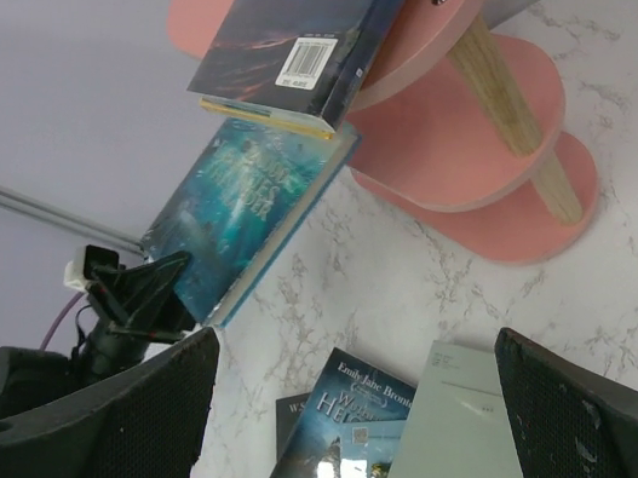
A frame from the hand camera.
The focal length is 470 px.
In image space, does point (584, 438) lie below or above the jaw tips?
Below
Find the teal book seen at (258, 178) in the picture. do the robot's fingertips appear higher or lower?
Lower
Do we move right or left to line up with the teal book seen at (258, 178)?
Left
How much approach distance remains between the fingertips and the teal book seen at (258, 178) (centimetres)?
25.9 cm
